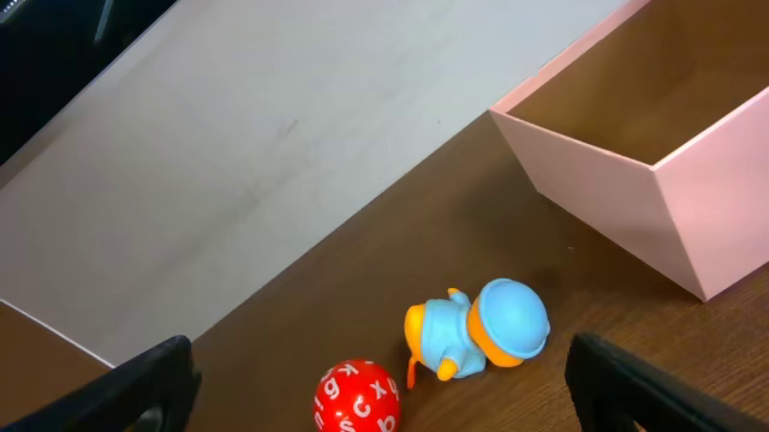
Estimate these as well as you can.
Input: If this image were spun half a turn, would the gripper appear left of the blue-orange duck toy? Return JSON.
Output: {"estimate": "no"}
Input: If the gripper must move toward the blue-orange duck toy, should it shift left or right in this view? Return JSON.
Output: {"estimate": "right"}
